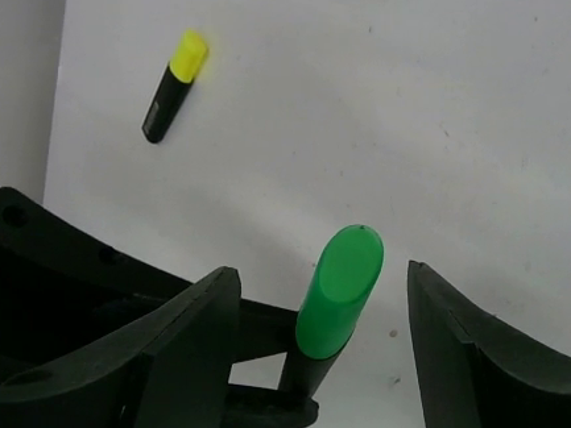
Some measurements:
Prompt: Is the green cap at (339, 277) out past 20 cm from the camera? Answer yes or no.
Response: no

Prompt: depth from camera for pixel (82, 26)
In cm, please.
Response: Roughly 57.6 cm.

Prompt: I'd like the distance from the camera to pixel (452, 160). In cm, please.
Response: 25.7 cm from the camera.

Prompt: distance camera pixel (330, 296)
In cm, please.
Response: About 12.6 cm.

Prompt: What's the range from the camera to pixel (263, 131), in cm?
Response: It's 36.5 cm away.

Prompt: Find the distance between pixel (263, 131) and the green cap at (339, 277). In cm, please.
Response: Roughly 25.0 cm in a straight line.

